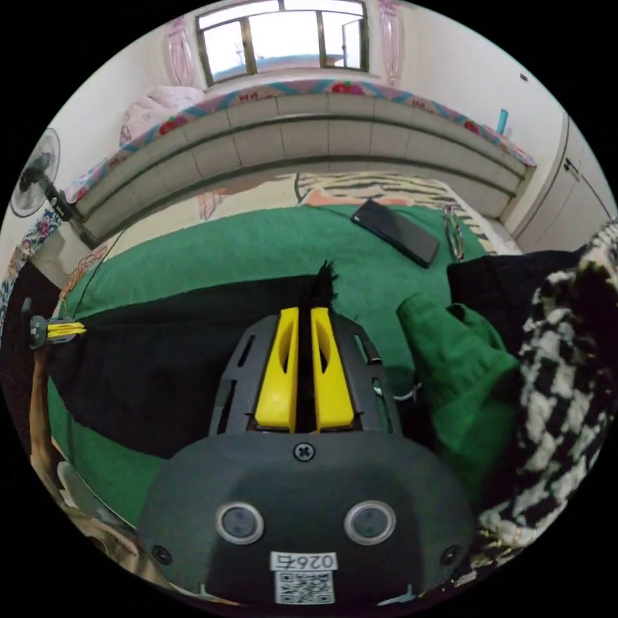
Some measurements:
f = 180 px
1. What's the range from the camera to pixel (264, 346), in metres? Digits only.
0.086
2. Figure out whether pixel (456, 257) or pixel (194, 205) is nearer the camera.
pixel (456, 257)
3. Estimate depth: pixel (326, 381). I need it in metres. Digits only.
0.071
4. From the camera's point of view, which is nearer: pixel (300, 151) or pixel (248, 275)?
pixel (248, 275)
